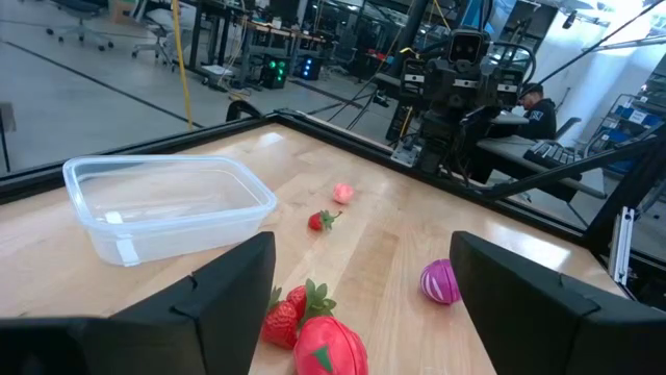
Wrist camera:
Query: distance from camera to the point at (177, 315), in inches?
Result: The distance from the camera to the point at (177, 315) is 2.3 inches.
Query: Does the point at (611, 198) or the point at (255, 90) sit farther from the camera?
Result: Of the point at (611, 198) and the point at (255, 90), the more remote from the camera is the point at (255, 90).
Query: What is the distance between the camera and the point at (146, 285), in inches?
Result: The point at (146, 285) has a depth from the camera of 10.6 inches.
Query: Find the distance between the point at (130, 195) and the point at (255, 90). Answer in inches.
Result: The distance separating the point at (130, 195) and the point at (255, 90) is roughly 159.8 inches.
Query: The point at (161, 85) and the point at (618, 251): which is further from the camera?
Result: When the point at (161, 85) and the point at (618, 251) are compared by camera distance, the farther is the point at (161, 85).
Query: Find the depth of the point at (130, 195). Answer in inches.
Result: The camera depth at the point at (130, 195) is 13.9 inches.
